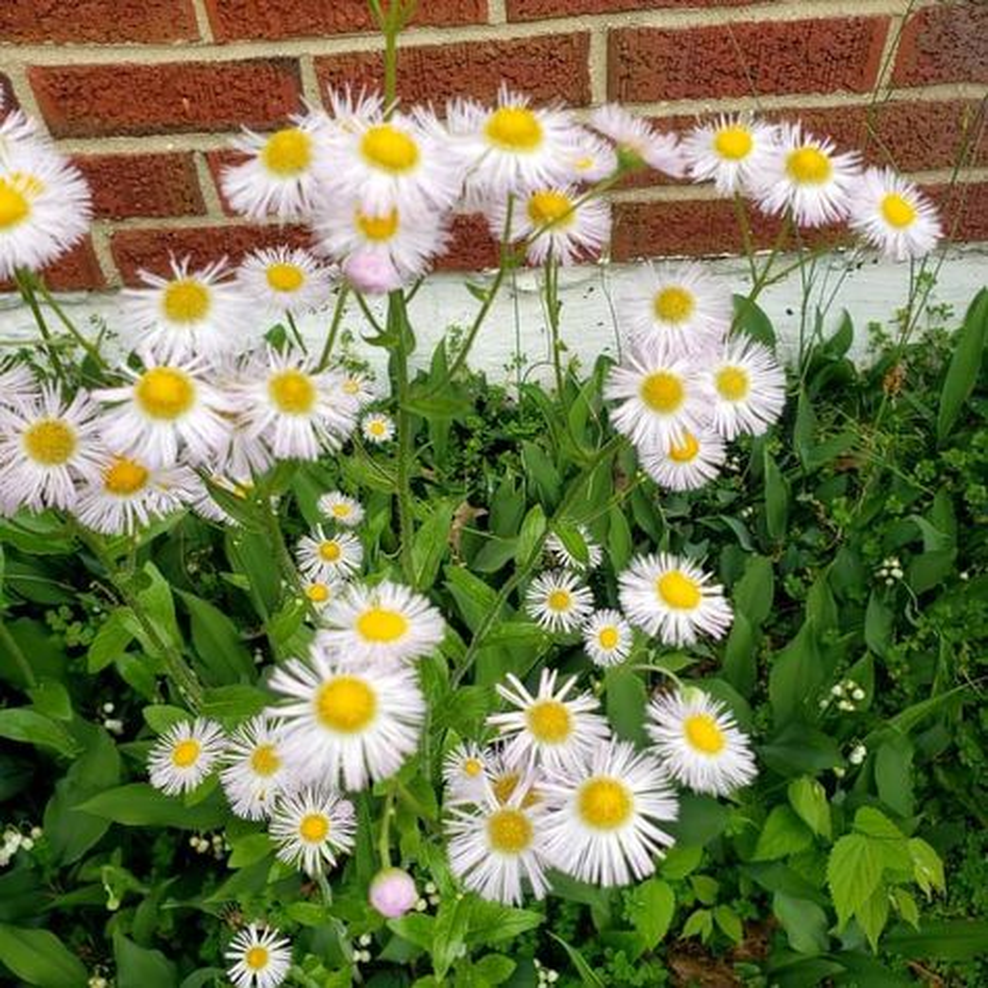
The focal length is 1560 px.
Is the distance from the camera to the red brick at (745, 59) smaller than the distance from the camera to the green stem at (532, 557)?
No
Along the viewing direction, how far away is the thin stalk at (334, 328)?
~62.3 cm
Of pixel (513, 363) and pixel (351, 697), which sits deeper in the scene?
Pixel (513, 363)
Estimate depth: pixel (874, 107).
~100.3 cm
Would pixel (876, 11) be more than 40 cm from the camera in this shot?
Yes
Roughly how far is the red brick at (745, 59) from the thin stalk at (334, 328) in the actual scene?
~46.3 cm
